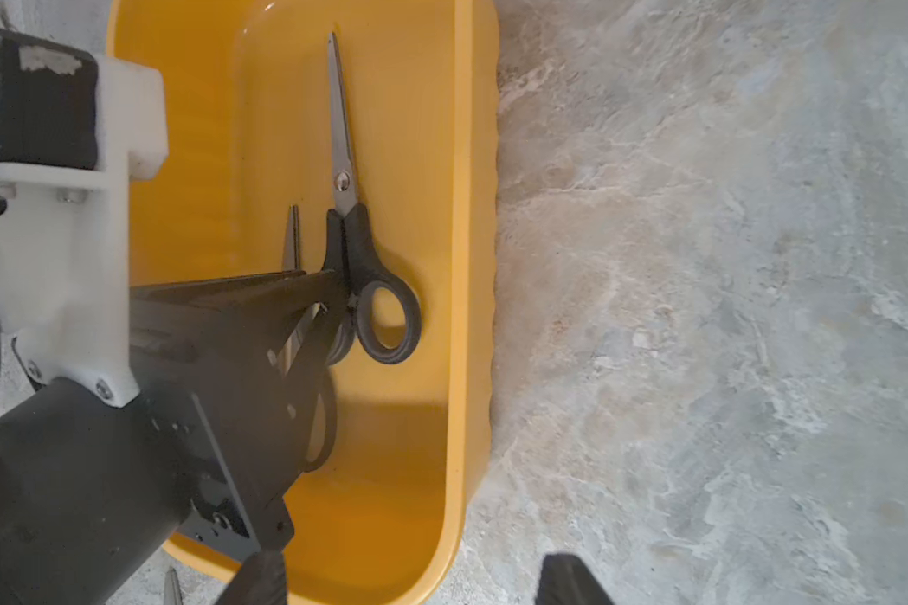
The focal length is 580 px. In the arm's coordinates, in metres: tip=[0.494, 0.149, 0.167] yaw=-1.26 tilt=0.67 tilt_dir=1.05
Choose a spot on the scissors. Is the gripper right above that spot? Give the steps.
Scissors: pixel (350, 254)
Spot straight below the gripper: (595, 392)
Error right in the picture ≈ -0.103 m
Error up in the picture ≈ 0.050 m
Picture right, in the arm's axes = (cos(yaw), sin(yaw)) = (cos(-1.26), sin(-1.26)) = (0.306, -0.952)
Picture up, in the arm's axes = (-sin(yaw), cos(yaw)) = (0.952, 0.306)
Move = error right × picture right + error up × picture up = -0.103 × (0.306, -0.952) + 0.050 × (0.952, 0.306) = (0.016, 0.113) m
Target = tip + move = (0.494, 0.149) + (0.016, 0.113) = (0.510, 0.262) m
Length of the move = √(0.016² + 0.113²) = 0.114 m
Lined up (within 0.02 m)? 0.114 ≥ 0.02, so no
